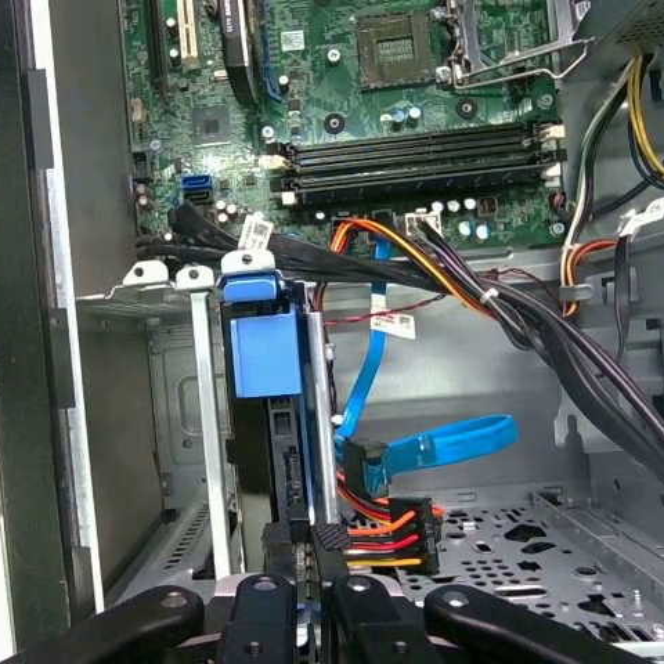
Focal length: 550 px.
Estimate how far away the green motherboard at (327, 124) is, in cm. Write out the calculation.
True span ≈ 23.6 cm
Edge pixels: (130, 124), (548, 124)
Apparent span = 548 − 130 = 418 px
Depth = focal length × true span / apparent span = 550 × 23.6 / 418 = 31.1 cm
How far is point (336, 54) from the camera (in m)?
0.314
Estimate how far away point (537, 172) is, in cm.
29.0
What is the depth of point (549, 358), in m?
0.232
